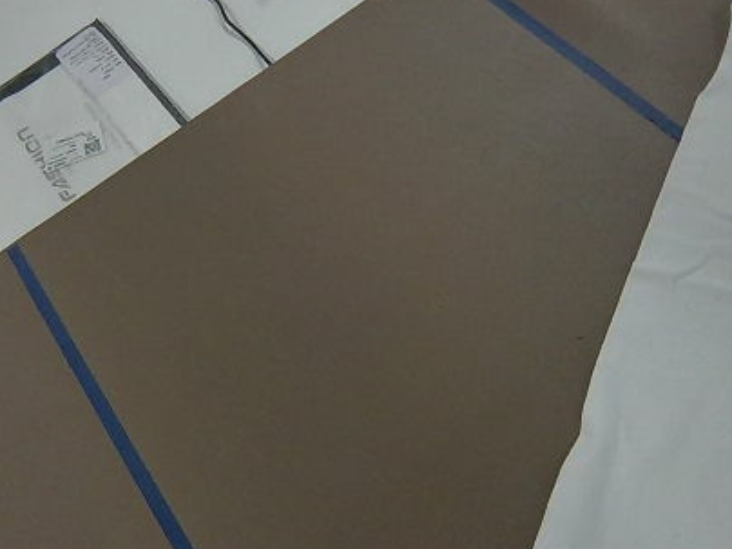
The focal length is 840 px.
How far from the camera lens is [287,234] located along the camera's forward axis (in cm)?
57.5

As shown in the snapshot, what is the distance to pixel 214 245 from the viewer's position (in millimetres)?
582

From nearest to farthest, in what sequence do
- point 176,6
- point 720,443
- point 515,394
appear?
point 720,443, point 515,394, point 176,6

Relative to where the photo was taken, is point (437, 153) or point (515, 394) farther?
point (437, 153)

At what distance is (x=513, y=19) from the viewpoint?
630 millimetres

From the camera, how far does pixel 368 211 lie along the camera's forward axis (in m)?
0.57

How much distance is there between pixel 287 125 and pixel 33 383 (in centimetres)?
25.5

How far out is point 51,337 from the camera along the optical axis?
57.0 cm

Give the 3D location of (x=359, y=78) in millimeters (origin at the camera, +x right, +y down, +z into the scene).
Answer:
(-5, -145, 631)

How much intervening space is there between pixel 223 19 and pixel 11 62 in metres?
0.23

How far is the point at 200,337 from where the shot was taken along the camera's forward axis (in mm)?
548

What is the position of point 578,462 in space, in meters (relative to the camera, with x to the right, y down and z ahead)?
(0.116, 0.103, 0.463)

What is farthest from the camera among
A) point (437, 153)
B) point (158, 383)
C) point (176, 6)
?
point (176, 6)

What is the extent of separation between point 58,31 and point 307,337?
0.53m

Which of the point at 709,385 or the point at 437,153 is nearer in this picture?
the point at 709,385

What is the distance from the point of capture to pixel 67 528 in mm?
500

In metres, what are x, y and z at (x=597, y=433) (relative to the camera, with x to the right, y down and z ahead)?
(0.127, 0.088, 0.469)

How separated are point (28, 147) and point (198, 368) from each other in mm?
385

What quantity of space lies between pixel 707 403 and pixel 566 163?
0.590 ft

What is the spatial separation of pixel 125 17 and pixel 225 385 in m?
0.50

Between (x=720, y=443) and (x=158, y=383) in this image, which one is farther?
(x=158, y=383)

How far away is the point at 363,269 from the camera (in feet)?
1.81

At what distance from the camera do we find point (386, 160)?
1.936 feet
